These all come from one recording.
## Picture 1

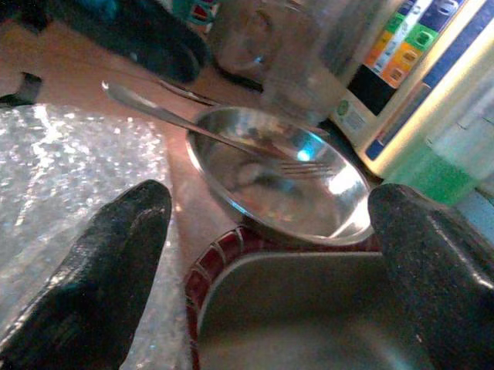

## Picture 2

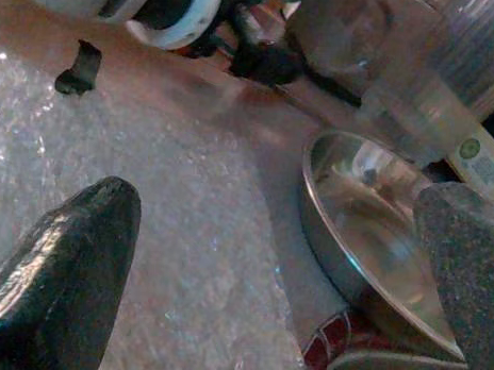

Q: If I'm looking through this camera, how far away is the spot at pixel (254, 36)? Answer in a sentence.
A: The depth of the spot at pixel (254, 36) is 0.257 metres.
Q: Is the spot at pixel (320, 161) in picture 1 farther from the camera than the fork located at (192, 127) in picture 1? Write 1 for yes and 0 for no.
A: 1
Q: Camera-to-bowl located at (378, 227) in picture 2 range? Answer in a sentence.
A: The camera is separated from the bowl located at (378, 227) in picture 2 by 0.280 metres.
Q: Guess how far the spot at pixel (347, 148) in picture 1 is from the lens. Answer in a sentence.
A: Measured from the camera, the spot at pixel (347, 148) in picture 1 is 0.384 metres away.
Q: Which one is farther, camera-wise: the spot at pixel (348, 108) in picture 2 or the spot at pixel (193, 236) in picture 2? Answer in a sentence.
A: Comparing the spot at pixel (348, 108) in picture 2 with the spot at pixel (193, 236) in picture 2, the object at greater depth is the spot at pixel (348, 108) in picture 2.
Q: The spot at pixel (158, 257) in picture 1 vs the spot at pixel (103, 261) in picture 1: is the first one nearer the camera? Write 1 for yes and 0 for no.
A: 0
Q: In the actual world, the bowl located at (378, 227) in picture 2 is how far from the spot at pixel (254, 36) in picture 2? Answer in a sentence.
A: Measured point to point, the bowl located at (378, 227) in picture 2 and the spot at pixel (254, 36) in picture 2 are 0.144 metres apart.
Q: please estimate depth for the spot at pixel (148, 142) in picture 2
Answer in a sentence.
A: Along the camera's viewing axis, the spot at pixel (148, 142) in picture 2 is 0.196 metres out.
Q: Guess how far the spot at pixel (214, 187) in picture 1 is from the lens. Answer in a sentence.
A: The depth of the spot at pixel (214, 187) in picture 1 is 0.200 metres.
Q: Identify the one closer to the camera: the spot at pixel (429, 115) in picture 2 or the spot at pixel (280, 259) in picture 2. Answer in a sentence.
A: Out of the spot at pixel (429, 115) in picture 2 and the spot at pixel (280, 259) in picture 2, closest to the camera is the spot at pixel (280, 259) in picture 2.
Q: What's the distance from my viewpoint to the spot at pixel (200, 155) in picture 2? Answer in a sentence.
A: The spot at pixel (200, 155) in picture 2 sits 0.210 metres from the camera.
